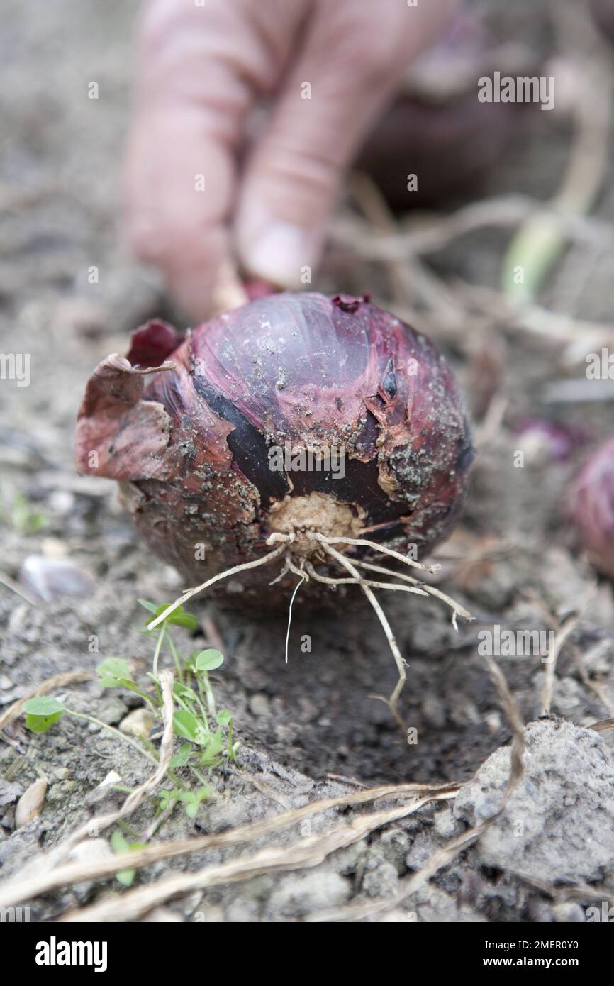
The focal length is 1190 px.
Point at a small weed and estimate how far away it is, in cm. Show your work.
Location: (186, 716)
Edges: (140, 599), (197, 811)
Size in the image = sqrt((197 - 140)^2 + (811 - 599)^2) = 220 px
True size: about 3.9 cm
Distance from the camera = focal length * true size / size in the image = 1190 * 3.9 / 220 = 21.1 cm
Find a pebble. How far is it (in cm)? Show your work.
Location: (54, 578)
Edges: (20, 571), (95, 586)
Size in the image = sqrt((95 - 20)^2 + (586 - 571)^2) = 76 px
True size: about 1.6 cm
Distance from the camera = focal length * true size / size in the image = 1190 * 1.6 / 76 = 25.1 cm
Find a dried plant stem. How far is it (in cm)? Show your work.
Location: (244, 867)
Edges: (64, 920), (437, 799)
Size in the image = sqrt((437 - 64)^2 + (920 - 799)^2) = 392 px
True size: about 6.4 cm
Distance from the camera = focal length * true size / size in the image = 1190 * 6.4 / 392 = 19.4 cm
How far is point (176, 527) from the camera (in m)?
0.222
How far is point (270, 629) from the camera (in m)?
0.249
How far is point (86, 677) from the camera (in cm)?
22.7
